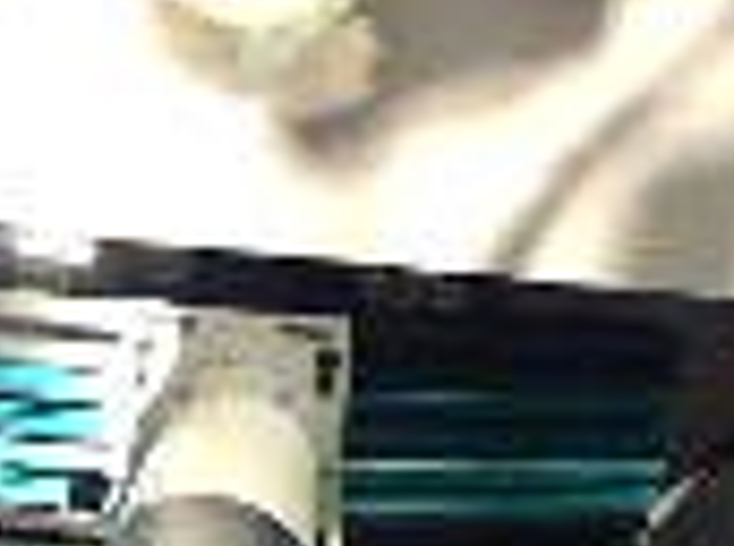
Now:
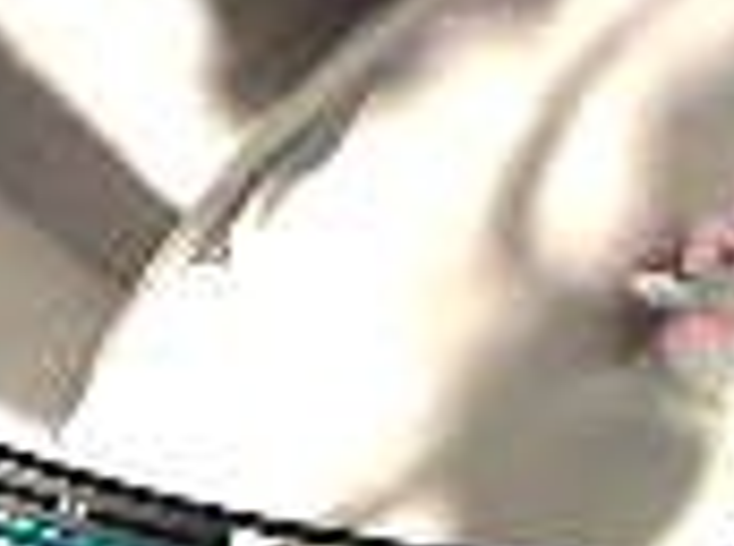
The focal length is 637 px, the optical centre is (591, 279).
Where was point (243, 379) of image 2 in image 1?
[68, 44]
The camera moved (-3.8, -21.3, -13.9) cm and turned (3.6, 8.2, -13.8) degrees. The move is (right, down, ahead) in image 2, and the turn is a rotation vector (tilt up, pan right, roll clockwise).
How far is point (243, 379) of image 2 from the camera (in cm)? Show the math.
In image 1: (68, 44)
Lens distortion: too large to triangulate
Depth ≈ 34.5 cm
